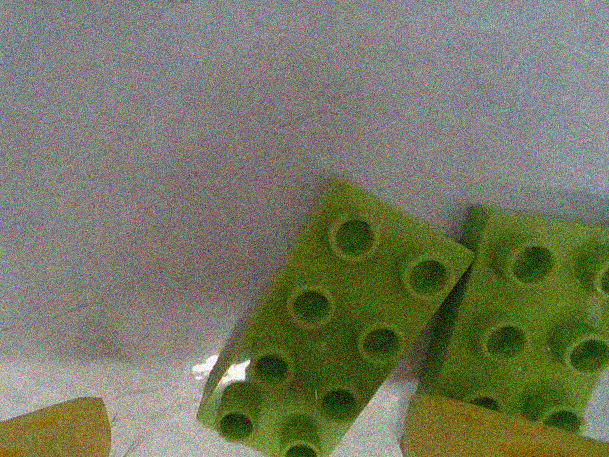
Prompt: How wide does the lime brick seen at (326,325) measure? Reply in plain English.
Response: The real width of the lime brick seen at (326,325) is roughly 3.2 centimetres.

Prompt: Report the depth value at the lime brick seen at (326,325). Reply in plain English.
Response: The range from the camera to the lime brick seen at (326,325) is 9.1 centimetres.

